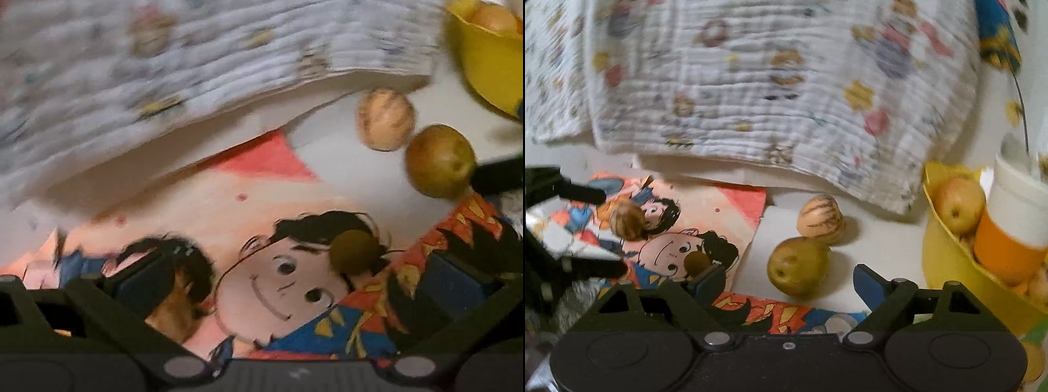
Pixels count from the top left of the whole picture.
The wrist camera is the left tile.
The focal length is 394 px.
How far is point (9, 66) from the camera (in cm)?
14.2
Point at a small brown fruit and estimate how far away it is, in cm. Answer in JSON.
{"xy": [353, 250], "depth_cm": 23.1}
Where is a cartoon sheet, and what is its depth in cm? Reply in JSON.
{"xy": [242, 198], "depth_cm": 30.0}
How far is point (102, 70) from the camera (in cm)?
19.2
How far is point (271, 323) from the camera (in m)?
0.210
